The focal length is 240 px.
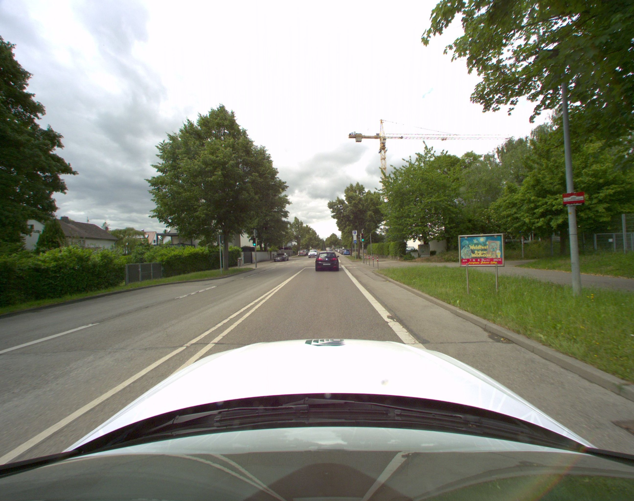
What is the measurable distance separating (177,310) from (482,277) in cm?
1048

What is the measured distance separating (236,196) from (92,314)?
12.3m

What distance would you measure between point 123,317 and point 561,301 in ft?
33.0

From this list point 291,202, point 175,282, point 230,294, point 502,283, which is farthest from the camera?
point 291,202

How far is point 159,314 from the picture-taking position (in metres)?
6.24

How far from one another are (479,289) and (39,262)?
67.3ft

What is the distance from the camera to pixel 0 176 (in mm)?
8652

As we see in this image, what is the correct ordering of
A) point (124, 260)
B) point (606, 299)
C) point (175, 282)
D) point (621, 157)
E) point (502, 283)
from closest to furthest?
1. point (606, 299)
2. point (621, 157)
3. point (502, 283)
4. point (175, 282)
5. point (124, 260)

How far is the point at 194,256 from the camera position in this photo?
24.7m

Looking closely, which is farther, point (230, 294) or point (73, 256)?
point (73, 256)

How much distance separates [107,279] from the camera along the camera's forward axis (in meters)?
16.5

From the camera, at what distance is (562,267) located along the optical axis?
43.6 feet

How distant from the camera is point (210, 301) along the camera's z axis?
7.53 m

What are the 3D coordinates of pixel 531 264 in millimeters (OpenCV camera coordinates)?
(13780, 998, 15592)

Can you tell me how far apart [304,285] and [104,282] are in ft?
49.8

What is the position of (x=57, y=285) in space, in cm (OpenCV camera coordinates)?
(-1489, 201, 1341)

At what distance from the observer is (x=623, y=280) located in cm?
937

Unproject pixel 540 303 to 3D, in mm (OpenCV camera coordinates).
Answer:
(4435, 1092, 4809)

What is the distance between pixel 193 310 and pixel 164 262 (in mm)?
19214

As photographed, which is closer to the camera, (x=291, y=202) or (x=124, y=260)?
(x=124, y=260)

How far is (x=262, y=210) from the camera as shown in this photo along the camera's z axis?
20.6 m

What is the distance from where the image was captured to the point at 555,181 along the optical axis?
574 inches

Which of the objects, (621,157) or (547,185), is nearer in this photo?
(621,157)
